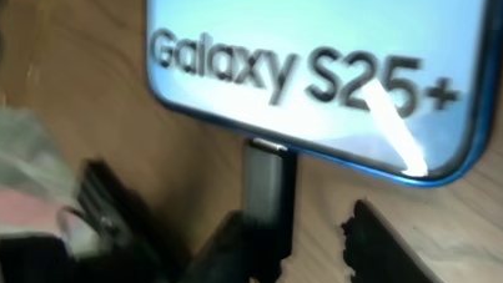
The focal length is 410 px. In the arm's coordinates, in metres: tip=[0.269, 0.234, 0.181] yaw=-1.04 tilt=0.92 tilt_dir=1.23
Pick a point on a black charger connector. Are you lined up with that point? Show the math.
Black charger connector: at (266, 176)
Going straight down, the gripper lands at: (496, 209)
Error right in the image ≈ 0.008 m, ignoring height (the point only appears left of the landing spot because of the viewpoint)
Error up in the image ≈ 0.015 m
Image right, in the arm's axes = (cos(yaw), sin(yaw)) = (cos(-1.04), sin(-1.04)) = (0.506, -0.862)
Image up, in the arm's axes = (-sin(yaw), cos(yaw)) = (0.862, 0.506)
Move = error right * image right + error up * image up = 0.008 * (0.506, -0.862) + 0.015 * (0.862, 0.506) = (0.017, 0.001) m
Target = tip + move = (0.269, 0.234) + (0.017, 0.001) = (0.286, 0.235) m
Distance to move = sqrt(0.017^2 + 0.001^2) = 0.017 m
Lined up (within 0.02 m)? 0.017 < 0.02, so yes
